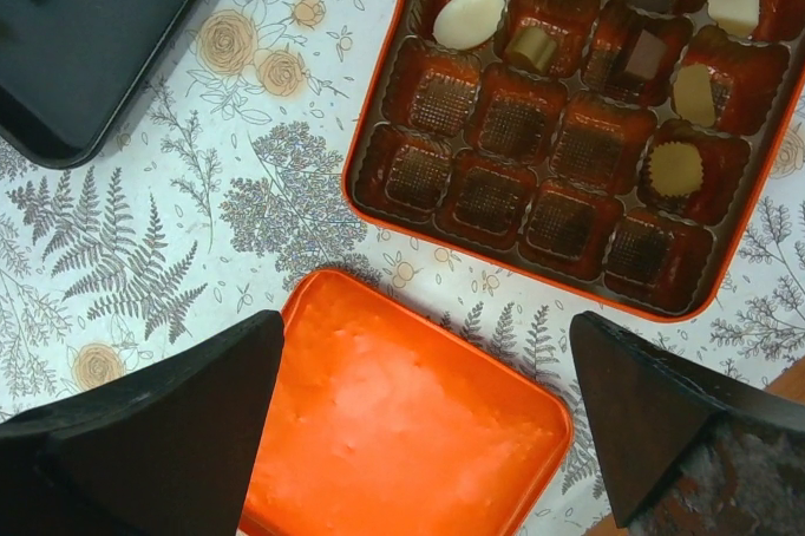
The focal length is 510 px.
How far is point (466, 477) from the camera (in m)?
0.311
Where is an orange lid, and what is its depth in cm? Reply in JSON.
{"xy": [414, 442], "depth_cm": 31.3}
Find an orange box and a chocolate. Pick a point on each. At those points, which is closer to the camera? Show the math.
Orange box: at (495, 116), depth ≈ 28.5 cm
Chocolate: at (529, 52), depth ≈ 25.8 cm
Compare the depths: 25.8 < 28.5
Closer: chocolate
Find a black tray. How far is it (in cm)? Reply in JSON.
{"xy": [46, 78], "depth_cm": 33.3}
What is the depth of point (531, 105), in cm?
28.0
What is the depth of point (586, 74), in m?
0.267
